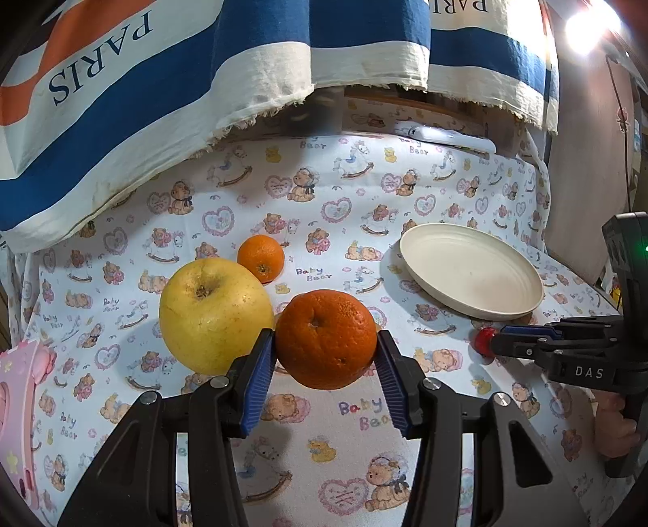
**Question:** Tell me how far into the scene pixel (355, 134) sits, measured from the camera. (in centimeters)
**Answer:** 27.0

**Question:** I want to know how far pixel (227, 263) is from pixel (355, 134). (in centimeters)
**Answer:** 21.9

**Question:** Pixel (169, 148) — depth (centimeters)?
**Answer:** 16.1

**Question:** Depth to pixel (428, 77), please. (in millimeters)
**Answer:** 258

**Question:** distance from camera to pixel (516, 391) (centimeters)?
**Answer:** 14.2

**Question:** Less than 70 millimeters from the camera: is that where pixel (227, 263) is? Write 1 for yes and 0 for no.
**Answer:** 0

